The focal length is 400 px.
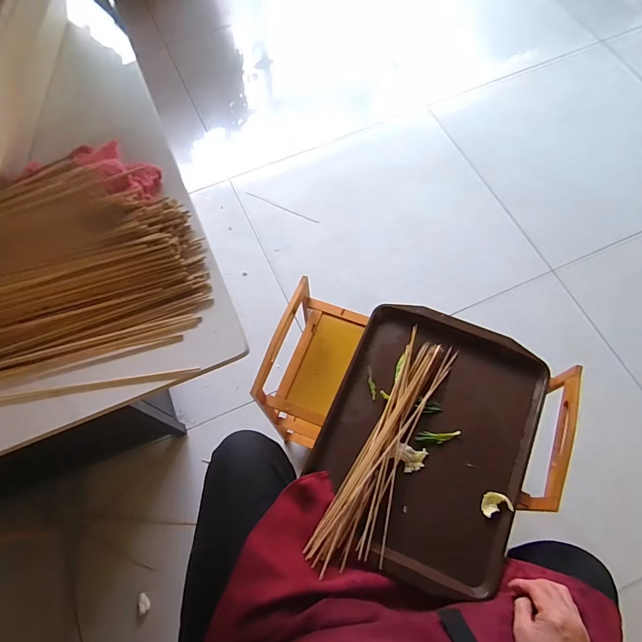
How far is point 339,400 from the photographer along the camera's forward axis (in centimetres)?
66.3

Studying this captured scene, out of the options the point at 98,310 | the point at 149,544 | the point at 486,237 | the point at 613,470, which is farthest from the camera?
the point at 486,237

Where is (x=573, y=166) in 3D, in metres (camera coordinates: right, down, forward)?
(1.006, -0.600, 1.664)

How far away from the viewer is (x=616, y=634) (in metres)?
0.478

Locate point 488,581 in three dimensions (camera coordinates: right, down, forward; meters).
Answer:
(0.244, 0.381, 0.544)

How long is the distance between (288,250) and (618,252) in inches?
51.04

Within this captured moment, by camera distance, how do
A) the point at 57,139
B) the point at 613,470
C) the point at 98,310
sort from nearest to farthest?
the point at 98,310 < the point at 57,139 < the point at 613,470

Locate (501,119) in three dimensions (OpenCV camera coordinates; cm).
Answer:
(76.9, -84.8, 180.3)

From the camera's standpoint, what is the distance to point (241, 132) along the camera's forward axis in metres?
2.400

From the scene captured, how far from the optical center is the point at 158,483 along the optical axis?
39.25 inches

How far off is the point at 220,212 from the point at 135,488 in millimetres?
903

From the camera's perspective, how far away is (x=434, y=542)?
1.894 feet

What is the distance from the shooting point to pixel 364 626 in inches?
17.15

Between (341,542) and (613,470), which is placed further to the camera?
(613,470)

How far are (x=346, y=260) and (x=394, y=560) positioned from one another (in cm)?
95.3

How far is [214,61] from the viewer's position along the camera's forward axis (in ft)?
7.704

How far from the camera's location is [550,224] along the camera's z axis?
1.768 m

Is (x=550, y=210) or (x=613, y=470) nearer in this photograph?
(x=613, y=470)

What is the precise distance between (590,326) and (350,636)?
3.713 feet

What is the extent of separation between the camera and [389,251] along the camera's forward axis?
1357mm

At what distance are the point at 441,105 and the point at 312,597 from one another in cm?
199.9

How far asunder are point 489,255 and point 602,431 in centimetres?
63.0

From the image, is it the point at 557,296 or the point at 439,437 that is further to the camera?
the point at 557,296
